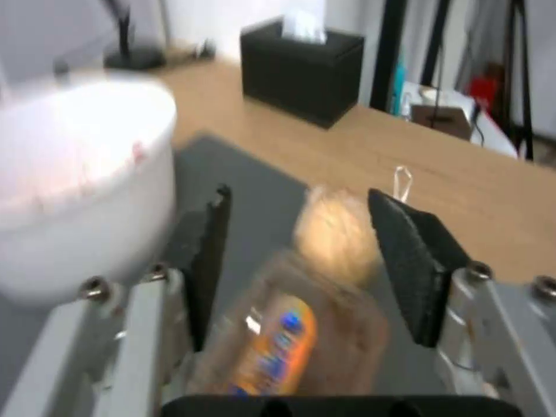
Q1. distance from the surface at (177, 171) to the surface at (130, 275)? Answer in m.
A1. approx 0.125 meters

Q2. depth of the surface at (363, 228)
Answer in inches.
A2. Roughly 9.8 inches.

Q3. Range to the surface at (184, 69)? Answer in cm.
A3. 60.9 centimeters, roughly.

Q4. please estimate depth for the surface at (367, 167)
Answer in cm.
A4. 37.5 centimeters from the camera.

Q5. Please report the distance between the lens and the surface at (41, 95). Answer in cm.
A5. The depth is 35.9 centimeters.

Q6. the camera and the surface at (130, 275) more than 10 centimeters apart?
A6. Yes.

